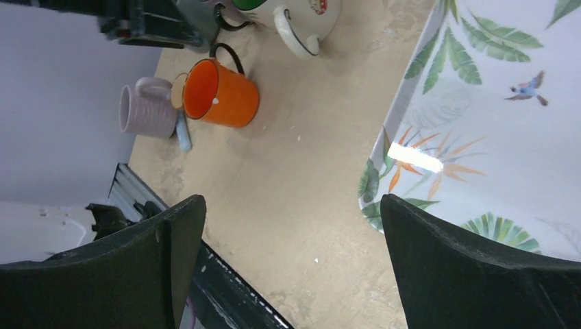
Moving leftward in the image from the orange mug at 204,87, is the gripper heading away from or toward the white mug at 303,18?

Away from

Which way, rightward or leftward in the camera's view, must the white mug at 303,18 be slid to knock into the orange mug at 204,87?

Leftward

